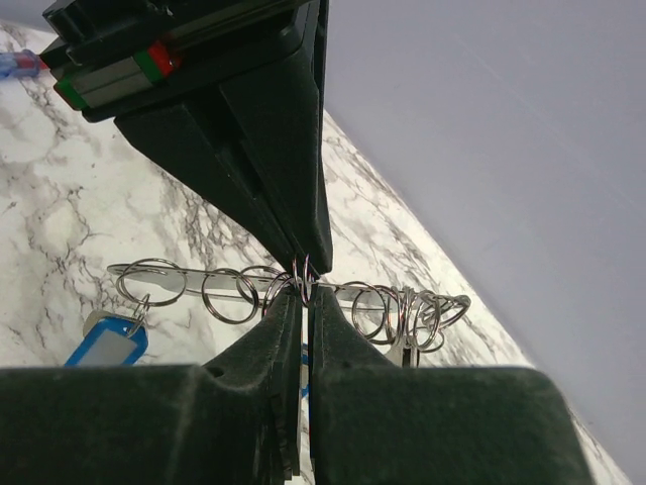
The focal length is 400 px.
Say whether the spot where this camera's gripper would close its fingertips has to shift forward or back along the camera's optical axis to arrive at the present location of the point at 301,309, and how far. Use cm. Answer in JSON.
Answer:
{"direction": "back", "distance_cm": 2.0}

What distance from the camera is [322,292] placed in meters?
0.135

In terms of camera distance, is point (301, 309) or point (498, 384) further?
point (301, 309)

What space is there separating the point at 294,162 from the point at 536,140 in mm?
552

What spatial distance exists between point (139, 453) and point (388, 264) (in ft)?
1.699

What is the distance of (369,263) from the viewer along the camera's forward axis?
20.23 inches

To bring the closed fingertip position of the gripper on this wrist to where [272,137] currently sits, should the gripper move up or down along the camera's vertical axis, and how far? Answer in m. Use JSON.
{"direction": "up", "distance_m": 0.048}

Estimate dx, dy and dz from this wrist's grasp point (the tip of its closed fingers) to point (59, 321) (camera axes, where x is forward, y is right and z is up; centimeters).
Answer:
(11.7, -17.6, -3.2)

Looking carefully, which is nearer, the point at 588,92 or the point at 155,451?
the point at 155,451

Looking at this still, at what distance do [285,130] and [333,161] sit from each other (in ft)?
1.821

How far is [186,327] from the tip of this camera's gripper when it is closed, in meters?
0.202

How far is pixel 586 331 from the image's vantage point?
1.795 ft

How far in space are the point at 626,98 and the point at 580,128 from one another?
0.055 metres

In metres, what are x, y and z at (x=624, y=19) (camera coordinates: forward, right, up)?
(0.471, 0.358, 0.271)

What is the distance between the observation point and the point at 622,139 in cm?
48.9

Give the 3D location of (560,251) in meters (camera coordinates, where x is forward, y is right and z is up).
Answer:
(0.554, 0.331, -0.008)

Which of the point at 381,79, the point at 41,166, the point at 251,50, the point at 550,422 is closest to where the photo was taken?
the point at 550,422

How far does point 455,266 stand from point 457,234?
0.052 meters

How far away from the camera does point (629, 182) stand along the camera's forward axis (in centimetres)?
49.1

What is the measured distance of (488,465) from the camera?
2.8 centimetres

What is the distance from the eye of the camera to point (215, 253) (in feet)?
1.253

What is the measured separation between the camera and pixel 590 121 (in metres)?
0.507

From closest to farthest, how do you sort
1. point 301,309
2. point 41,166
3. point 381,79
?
point 301,309, point 41,166, point 381,79

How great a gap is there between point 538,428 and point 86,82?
111 mm

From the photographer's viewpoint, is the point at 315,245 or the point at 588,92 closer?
the point at 315,245

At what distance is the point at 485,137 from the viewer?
1.961 feet

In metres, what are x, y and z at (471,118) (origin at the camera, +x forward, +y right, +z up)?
(0.606, 0.224, 0.195)
